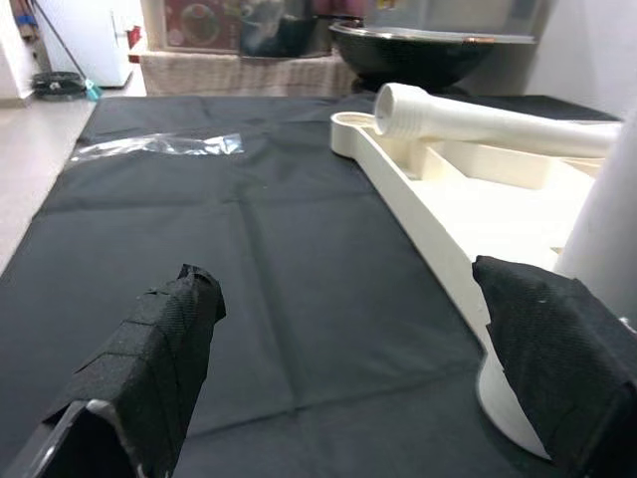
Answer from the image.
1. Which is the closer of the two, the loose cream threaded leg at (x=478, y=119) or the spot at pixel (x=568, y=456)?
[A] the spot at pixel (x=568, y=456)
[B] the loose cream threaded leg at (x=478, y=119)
[A]
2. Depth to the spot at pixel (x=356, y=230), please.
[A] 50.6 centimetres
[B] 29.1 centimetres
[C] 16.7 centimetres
[B]
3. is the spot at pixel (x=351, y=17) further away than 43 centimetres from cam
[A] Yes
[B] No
[A]
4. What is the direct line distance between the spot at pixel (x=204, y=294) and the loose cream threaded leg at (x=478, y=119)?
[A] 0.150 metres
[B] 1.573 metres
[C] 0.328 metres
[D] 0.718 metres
[C]
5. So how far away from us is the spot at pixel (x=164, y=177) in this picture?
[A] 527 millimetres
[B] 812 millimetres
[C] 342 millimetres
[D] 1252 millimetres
[C]
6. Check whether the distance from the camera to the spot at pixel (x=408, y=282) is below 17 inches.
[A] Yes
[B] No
[A]
